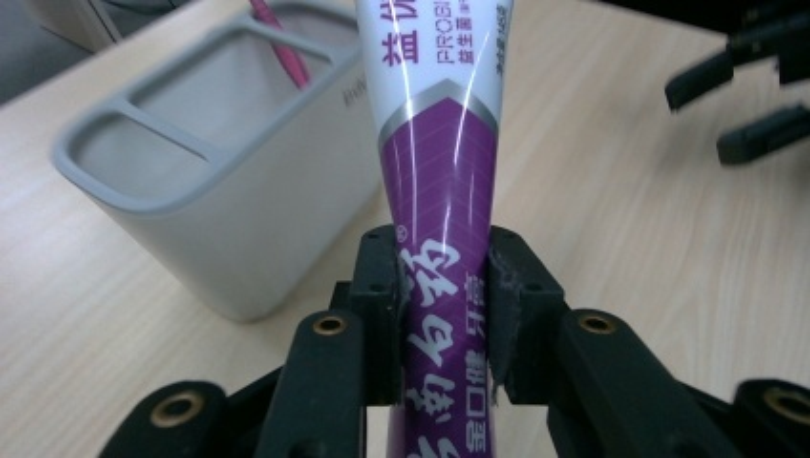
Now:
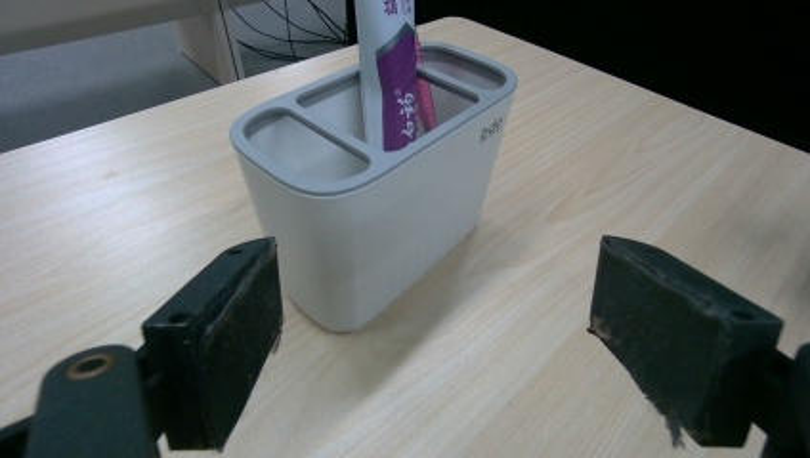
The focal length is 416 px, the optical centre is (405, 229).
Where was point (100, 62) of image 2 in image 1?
out of view
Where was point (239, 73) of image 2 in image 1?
[114, 35]
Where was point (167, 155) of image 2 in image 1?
[35, 170]
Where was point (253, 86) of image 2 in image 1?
[112, 69]
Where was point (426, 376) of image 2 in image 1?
hidden
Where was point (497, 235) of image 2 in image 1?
hidden
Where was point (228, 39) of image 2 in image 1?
[89, 2]
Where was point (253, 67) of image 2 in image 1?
[130, 29]
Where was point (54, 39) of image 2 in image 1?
out of view
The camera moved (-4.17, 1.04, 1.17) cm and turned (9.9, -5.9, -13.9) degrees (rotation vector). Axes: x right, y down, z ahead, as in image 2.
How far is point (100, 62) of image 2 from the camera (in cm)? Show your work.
Match in image 1: out of view, so can't triangulate
Estimated depth ≈ 182.2 cm
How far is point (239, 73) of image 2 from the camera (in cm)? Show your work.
Match in image 1: (114, 35)
Lens distortion: small
Without the rotation = (114, 35) rotated by (-9.9, 5.9, 13.9) degrees = (230, 74)
Disparity in x = 230 - 239 = -9 px, too small to triangulate
Estimated depth ≈ 161.9 cm
